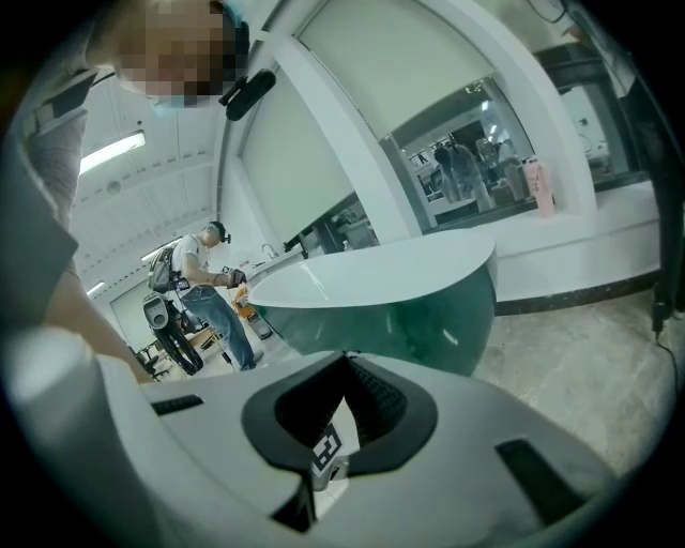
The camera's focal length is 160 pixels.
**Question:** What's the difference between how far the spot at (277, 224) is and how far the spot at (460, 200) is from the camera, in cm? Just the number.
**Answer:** 107

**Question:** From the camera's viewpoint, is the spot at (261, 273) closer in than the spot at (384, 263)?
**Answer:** no

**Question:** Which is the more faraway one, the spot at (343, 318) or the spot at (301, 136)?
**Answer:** spot at (301, 136)

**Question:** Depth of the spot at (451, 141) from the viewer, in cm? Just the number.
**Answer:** 72

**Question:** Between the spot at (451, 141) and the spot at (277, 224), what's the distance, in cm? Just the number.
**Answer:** 194

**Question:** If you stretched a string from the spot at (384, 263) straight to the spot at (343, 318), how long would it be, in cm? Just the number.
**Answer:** 56

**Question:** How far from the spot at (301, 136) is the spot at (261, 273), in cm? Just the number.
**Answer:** 120

